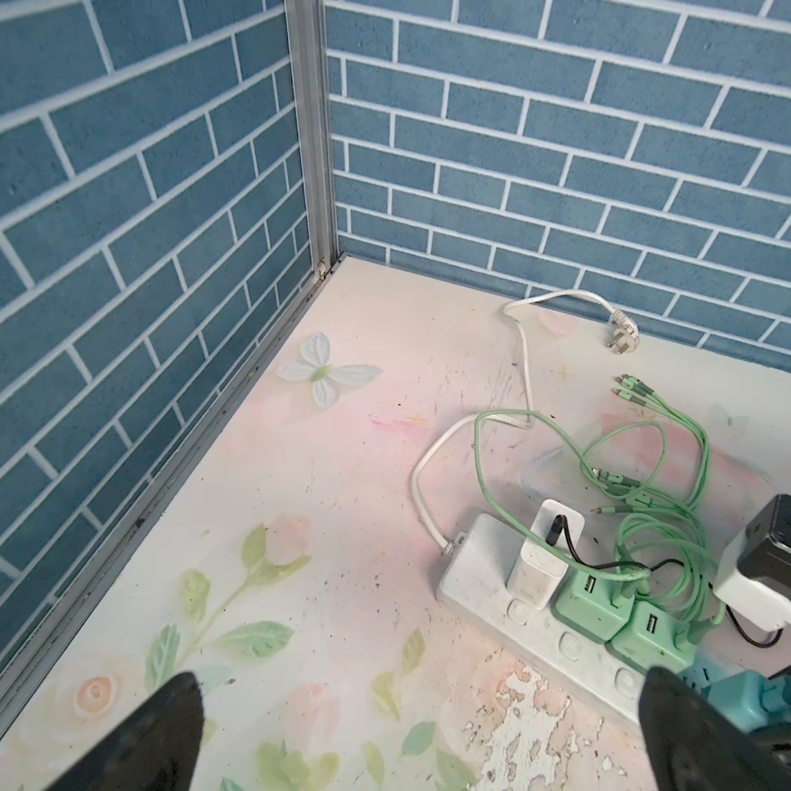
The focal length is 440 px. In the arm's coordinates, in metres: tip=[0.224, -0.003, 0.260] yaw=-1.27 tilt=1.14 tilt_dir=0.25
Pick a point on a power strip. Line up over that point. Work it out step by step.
Power strip: pixel (576, 663)
Where the gripper would land: (370, 775)
Error right in the picture: about 0.145 m
Error up in the picture: about 0.058 m
Picture right, in the arm's axes = (cos(yaw), sin(yaw)) = (cos(-1.27), sin(-1.27)) = (0.296, -0.955)
Picture up, in the arm's axes = (-sin(yaw), cos(yaw)) = (0.955, 0.296)
Move = error right * picture right + error up * picture up = 0.145 * (0.296, -0.955) + 0.058 * (0.955, 0.296) = (0.098, -0.121) m
Goal = tip + move = (0.224, -0.003) + (0.098, -0.121) = (0.322, -0.124) m
Distance to move = sqrt(0.098^2 + (-0.121)^2) = 0.156 m
Lined up to begin with (within 0.02 m)? 0.156 >= 0.02, so no
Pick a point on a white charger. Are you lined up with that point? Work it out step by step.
White charger: pixel (536, 575)
Where the gripper would land: (370, 775)
Error right in the picture: about 0.107 m
Error up in the picture: about 0.100 m
Picture right, in the arm's axes = (cos(yaw), sin(yaw)) = (cos(-1.27), sin(-1.27)) = (0.296, -0.955)
Picture up, in the arm's axes = (-sin(yaw), cos(yaw)) = (0.955, 0.296)
Move = error right * picture right + error up * picture up = 0.107 * (0.296, -0.955) + 0.100 * (0.955, 0.296) = (0.127, -0.073) m
Goal = tip + move = (0.224, -0.003) + (0.127, -0.073) = (0.351, -0.076) m
Distance to move = sqrt(0.127^2 + (-0.073)^2) = 0.146 m
Lined up (within 0.02 m)? 0.146 >= 0.02, so no
